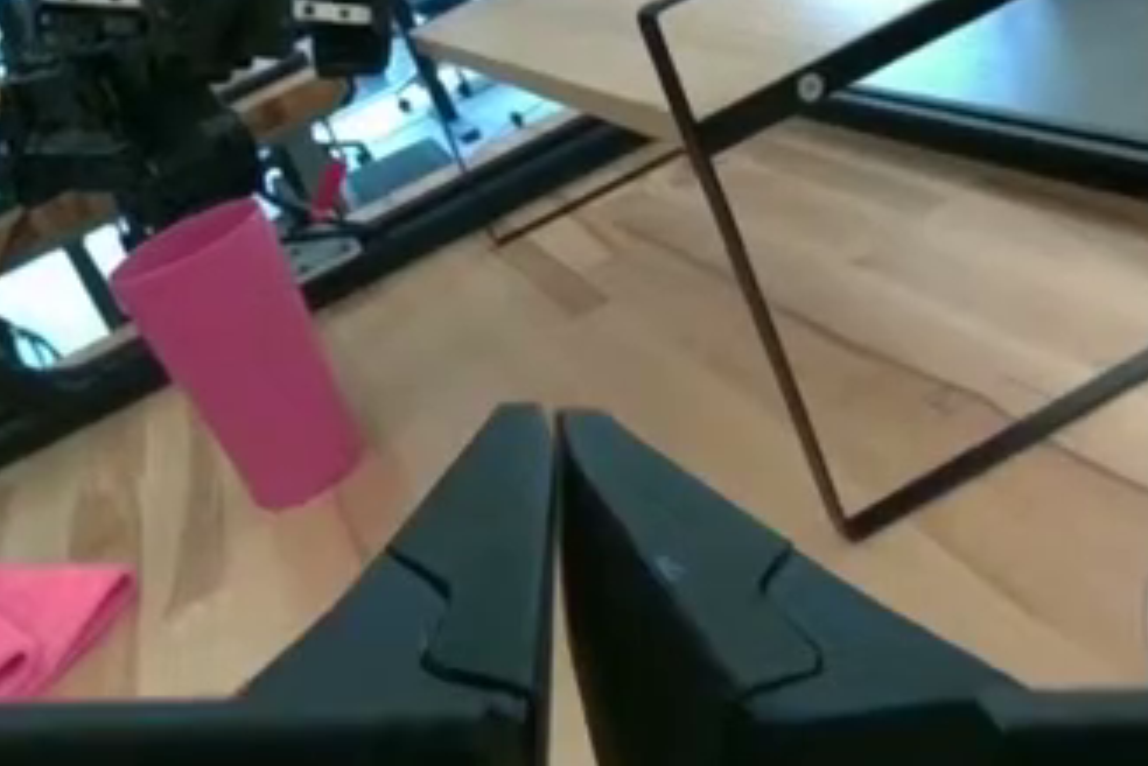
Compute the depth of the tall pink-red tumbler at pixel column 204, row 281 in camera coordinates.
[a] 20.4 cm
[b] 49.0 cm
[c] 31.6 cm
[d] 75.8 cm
[b]
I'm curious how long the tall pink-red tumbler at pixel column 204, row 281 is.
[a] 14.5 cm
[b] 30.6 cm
[a]
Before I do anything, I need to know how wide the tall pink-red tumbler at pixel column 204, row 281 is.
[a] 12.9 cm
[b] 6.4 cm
[b]
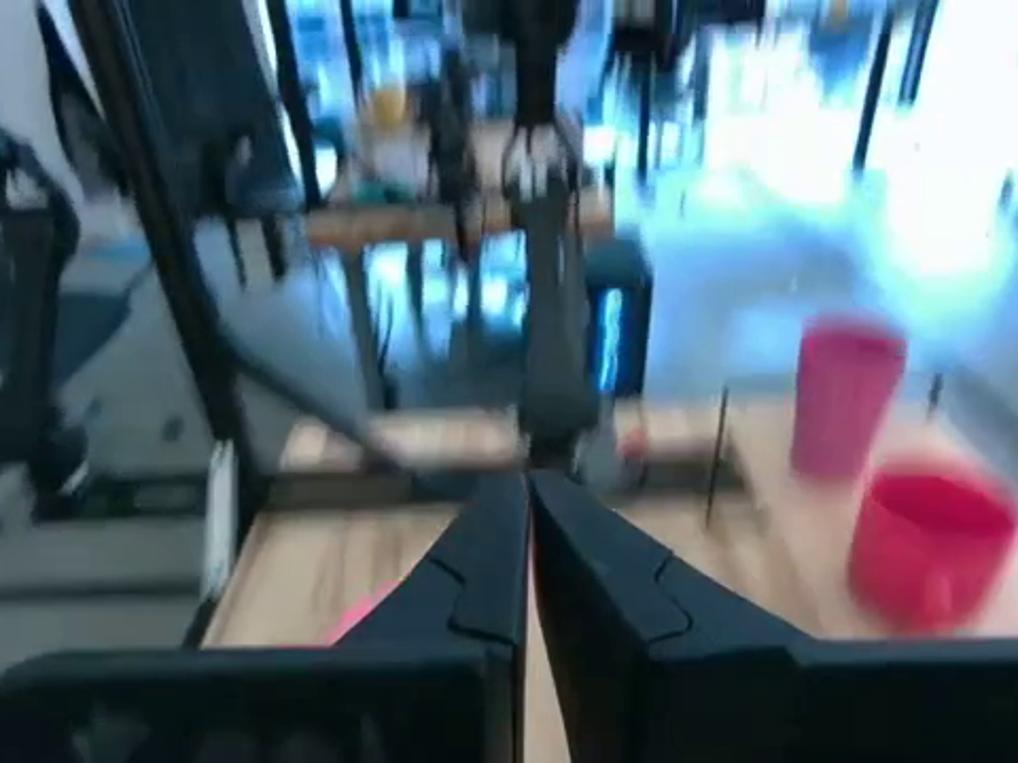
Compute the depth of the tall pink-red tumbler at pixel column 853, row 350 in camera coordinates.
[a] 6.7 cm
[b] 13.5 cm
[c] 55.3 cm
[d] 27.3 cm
[c]
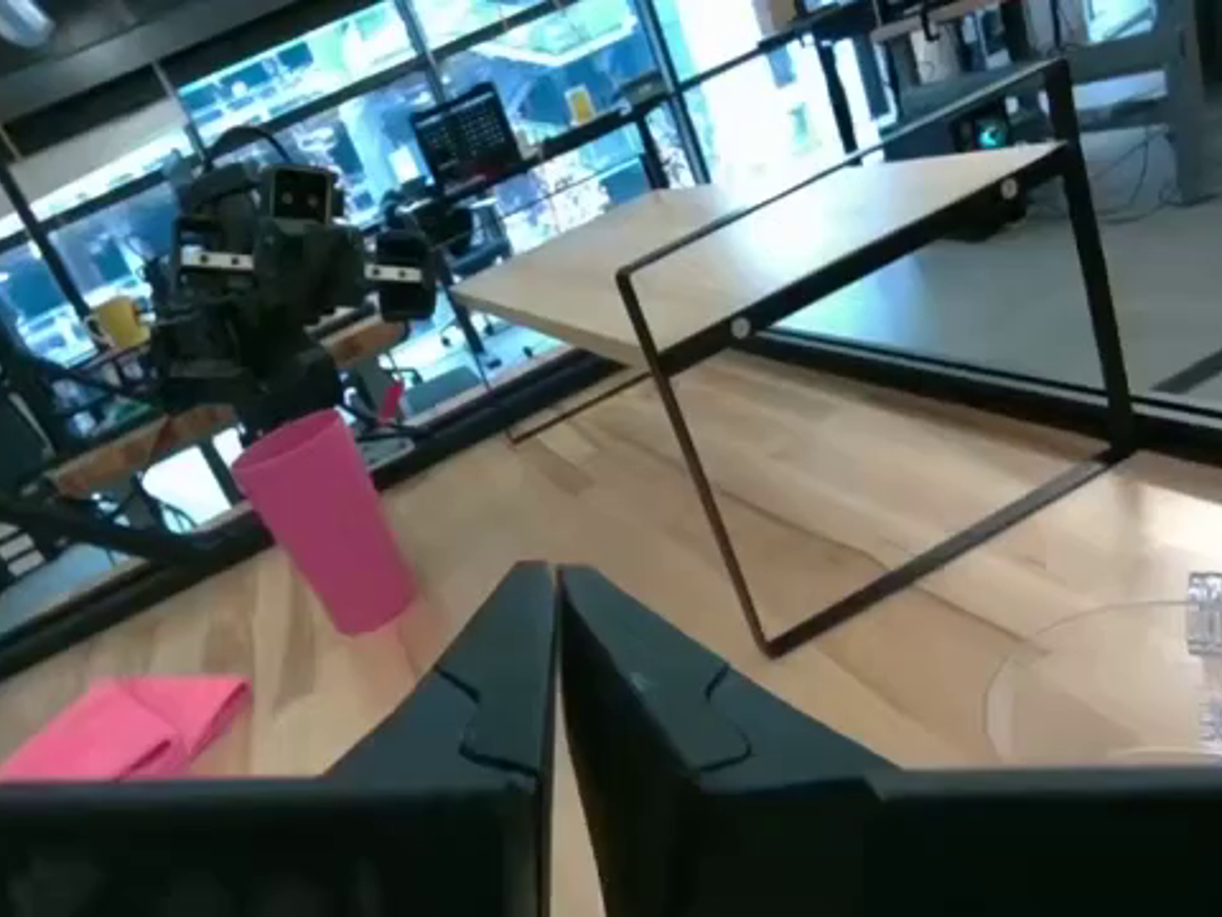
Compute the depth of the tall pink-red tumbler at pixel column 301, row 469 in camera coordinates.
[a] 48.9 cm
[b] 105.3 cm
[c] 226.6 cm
[a]
